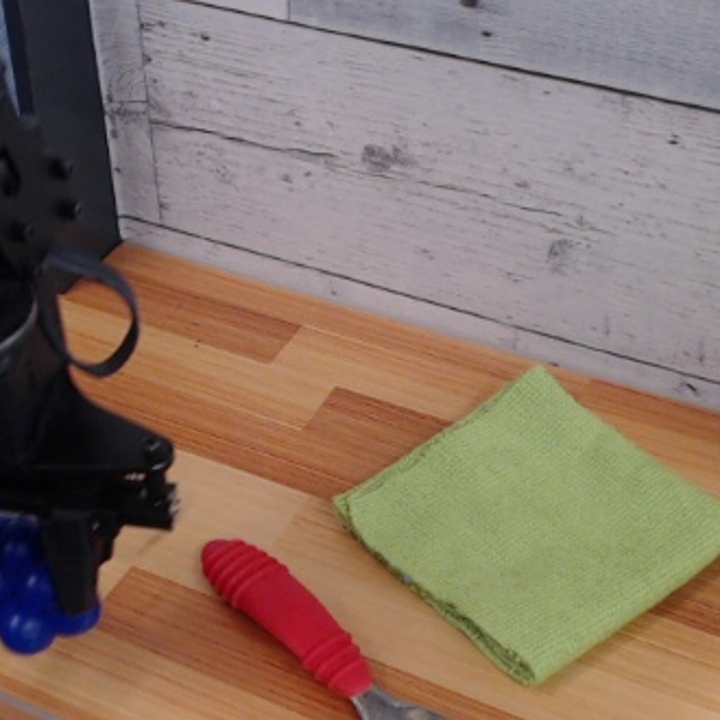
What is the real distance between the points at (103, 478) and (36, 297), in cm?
5.4
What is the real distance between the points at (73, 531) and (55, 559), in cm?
1.6
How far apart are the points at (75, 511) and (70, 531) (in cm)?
0.7
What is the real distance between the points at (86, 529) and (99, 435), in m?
0.026
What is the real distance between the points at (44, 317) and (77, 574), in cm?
7.5
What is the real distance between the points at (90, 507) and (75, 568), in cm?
2.5
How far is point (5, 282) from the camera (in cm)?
32.2
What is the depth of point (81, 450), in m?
0.359
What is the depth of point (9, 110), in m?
0.288
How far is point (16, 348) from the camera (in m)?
0.325
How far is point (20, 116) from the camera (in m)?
0.293
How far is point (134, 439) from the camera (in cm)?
36.1
